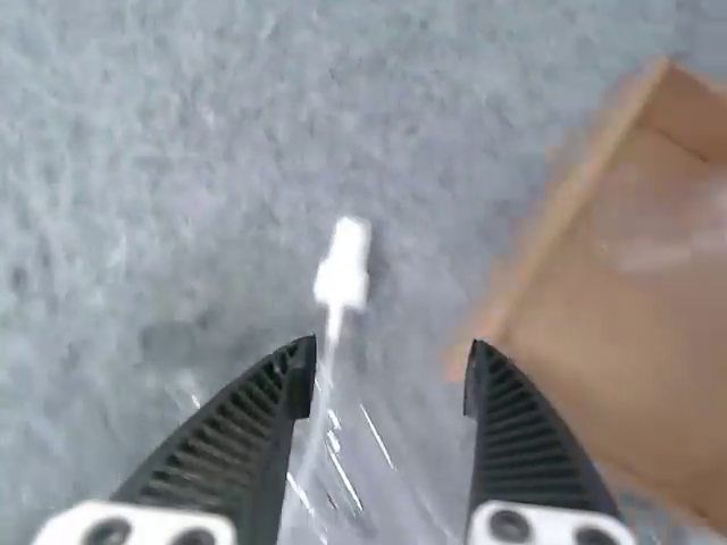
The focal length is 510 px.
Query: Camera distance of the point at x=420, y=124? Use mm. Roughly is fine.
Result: About 311 mm.
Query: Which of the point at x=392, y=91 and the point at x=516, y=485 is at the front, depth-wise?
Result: The point at x=516, y=485.
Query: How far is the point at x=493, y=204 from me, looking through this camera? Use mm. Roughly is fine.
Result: About 304 mm.
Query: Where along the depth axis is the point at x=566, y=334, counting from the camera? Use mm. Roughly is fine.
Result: About 292 mm.
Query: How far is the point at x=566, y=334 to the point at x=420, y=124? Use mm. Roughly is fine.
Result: About 150 mm.
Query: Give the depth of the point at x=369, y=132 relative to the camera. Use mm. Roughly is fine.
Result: About 309 mm.
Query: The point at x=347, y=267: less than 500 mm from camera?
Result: Yes.
